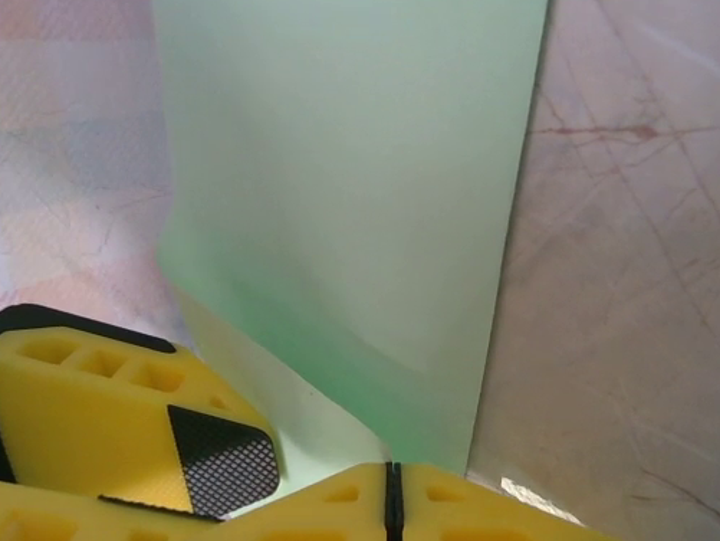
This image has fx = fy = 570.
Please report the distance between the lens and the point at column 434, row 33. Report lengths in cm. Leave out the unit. 7.6
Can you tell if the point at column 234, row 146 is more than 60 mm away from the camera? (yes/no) yes
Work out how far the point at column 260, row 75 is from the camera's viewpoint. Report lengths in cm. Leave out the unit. 10.6
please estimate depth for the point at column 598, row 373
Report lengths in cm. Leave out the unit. 7.4
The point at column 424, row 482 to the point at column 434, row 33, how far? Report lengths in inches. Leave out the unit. 2.5
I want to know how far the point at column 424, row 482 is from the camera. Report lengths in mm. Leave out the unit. 80
